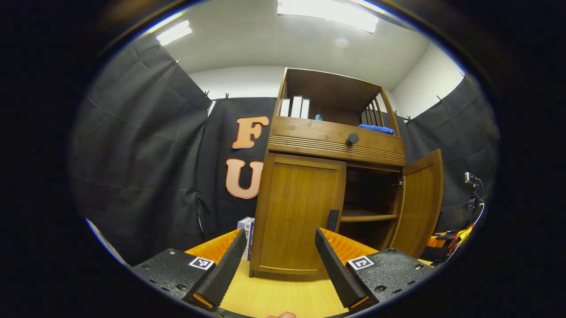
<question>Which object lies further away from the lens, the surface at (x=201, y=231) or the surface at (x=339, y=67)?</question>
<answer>the surface at (x=339, y=67)</answer>
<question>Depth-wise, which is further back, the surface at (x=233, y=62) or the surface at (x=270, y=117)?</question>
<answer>the surface at (x=233, y=62)</answer>
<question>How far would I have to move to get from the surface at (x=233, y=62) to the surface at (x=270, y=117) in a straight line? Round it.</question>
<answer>194 cm</answer>
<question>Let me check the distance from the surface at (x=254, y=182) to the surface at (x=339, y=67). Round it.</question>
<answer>235 cm</answer>
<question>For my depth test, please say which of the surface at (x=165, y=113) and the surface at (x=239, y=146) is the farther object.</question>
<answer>the surface at (x=239, y=146)</answer>
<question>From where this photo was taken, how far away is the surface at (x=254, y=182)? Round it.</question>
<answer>97 cm</answer>
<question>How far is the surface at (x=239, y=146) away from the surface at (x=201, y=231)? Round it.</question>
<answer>81 cm</answer>
